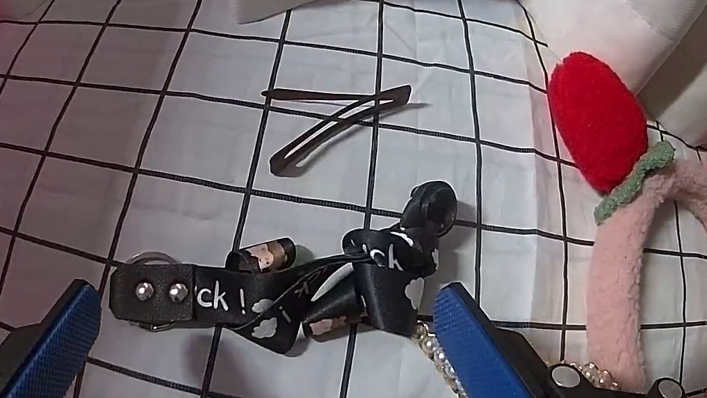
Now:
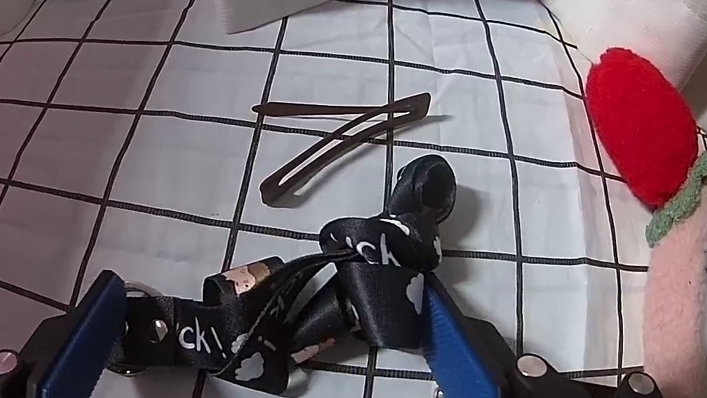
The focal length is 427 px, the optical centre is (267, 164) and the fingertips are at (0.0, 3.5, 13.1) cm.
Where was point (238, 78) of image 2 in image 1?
[249, 65]
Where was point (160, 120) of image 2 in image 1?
[182, 101]
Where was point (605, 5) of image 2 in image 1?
[574, 12]
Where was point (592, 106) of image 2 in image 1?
[553, 101]
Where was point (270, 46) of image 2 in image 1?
[276, 37]
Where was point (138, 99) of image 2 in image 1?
[161, 81]
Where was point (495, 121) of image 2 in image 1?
[466, 110]
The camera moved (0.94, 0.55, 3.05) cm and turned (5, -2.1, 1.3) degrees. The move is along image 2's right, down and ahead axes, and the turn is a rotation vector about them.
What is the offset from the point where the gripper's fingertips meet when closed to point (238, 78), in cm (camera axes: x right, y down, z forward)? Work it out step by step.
In image 1: (249, 65)
Lens distortion: small
Corrected for the turn = (249, 65) rotated by (-5, 2.1, -1.3) degrees = (263, 104)
Shift in y = 104 - 78 = 26 px
Pixels from centre = 104 - 164 = -60 px
Depth = (focal length * move down - pixels from centre * move ahead) / shift = (427 * 0.55 - (-60) * 3.05) / 26 = (234.85 - (-183)) / 26 = 417.85 / 26 = 16.1 cm
Right of the camera = (x - centre x) * depth / focal length = (238 - 267) * 16.1 / 427 = -1.1 cm
Down from the camera = (y - centre y) * depth / focal length = (78 - 164) * 16.1 / 427 = -3.2 cm
From the fingertips = (right, down, depth) - fingertips = (-1.1, -3.2, 16.1) - (0.0, 3.5, 13.1) = (-1.1, -6.7, 3.0) cm
Would closing now pinch that exact spot? no
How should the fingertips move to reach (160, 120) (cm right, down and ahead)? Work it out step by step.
In image 1: (182, 101)
Lens distortion: small
Corrected for the turn = (182, 101) rotated by (-5, 2.1, -1.3) degrees = (198, 141)
Shift in x = 198 - 160 = 38 px
Pixels from centre = 198 - 267 = -69 px
Depth = (focal length * move right - pixels from centre * move ahead) / shift = (427 * 0.94 - (-69) * 3.05) / 38 = (401.38 - (-210.45)) / 38 = 611.83 / 38 = 16.1 cm
Right of the camera = (x - centre x) * depth / focal length = (160 - 267) * 16.1 / 427 = -4.0 cm
Down from the camera = (y - centre y) * depth / focal length = (120 - 164) * 16.1 / 427 = -1.7 cm
From the fingertips = (right, down, depth) - fingertips = (-4.0, -1.7, 16.1) - (0.0, 3.5, 13.1) = (-4.0, -5.2, 3.0) cm
Would closing now pinch that exact spot? no
